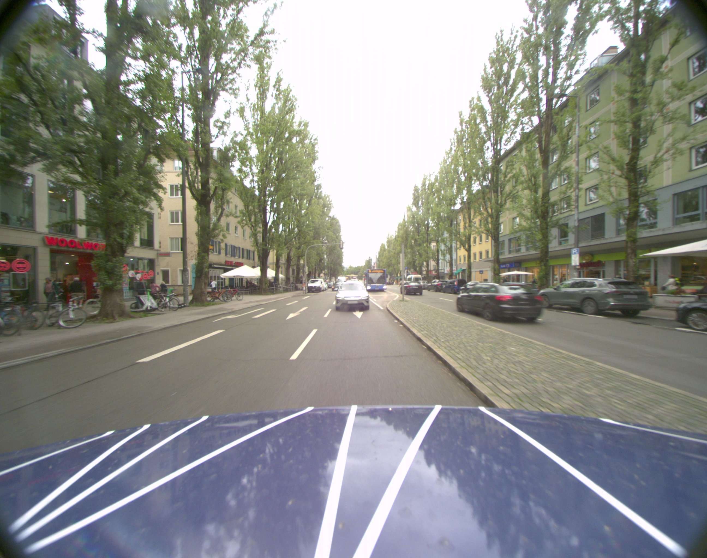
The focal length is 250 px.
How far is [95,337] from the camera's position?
797 cm

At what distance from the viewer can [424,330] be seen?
7.42 meters

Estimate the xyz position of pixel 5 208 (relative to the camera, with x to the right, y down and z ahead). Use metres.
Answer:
(-18.29, -3.86, 13.01)

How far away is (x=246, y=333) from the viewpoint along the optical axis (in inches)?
327

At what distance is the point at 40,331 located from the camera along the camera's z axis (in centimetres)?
842

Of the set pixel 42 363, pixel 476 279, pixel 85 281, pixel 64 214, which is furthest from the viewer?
pixel 476 279

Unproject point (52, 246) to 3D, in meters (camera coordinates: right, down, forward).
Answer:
(-16.95, -1.94, 13.91)

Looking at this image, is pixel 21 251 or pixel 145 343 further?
pixel 21 251

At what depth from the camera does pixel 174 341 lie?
24.4 feet

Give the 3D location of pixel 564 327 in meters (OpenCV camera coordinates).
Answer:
(6.00, 1.31, 7.12)

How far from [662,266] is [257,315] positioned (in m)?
26.9

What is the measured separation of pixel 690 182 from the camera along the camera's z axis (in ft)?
51.4

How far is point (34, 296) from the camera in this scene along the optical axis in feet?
44.3

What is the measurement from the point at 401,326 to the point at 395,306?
5.60m

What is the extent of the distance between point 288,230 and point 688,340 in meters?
32.2

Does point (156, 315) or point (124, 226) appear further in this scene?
point (156, 315)

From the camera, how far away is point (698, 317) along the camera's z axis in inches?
293

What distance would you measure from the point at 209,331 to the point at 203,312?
607cm

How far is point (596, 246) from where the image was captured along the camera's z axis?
66.9 feet

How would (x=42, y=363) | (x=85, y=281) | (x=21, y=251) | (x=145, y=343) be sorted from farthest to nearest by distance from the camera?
1. (x=85, y=281)
2. (x=21, y=251)
3. (x=145, y=343)
4. (x=42, y=363)

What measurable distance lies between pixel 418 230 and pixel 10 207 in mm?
59553

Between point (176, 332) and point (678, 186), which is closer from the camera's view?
point (176, 332)

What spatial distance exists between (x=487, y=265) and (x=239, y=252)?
39.2 metres
